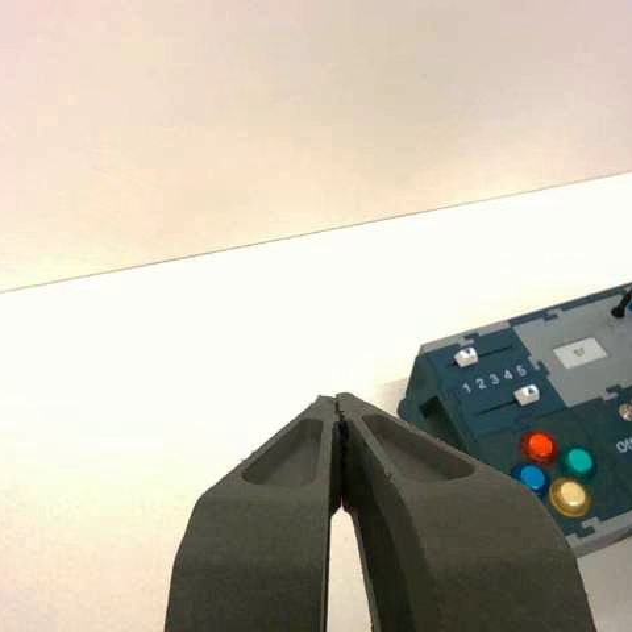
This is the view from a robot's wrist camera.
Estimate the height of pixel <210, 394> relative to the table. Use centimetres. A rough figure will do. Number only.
0

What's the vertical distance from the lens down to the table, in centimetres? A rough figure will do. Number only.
56

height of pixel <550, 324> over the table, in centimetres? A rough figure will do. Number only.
9

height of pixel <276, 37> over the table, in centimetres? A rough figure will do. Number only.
28

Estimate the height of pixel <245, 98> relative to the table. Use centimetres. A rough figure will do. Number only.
22

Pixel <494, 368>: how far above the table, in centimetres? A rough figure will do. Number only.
9

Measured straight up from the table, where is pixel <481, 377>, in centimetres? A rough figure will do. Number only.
9

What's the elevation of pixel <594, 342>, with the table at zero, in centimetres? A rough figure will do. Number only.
9

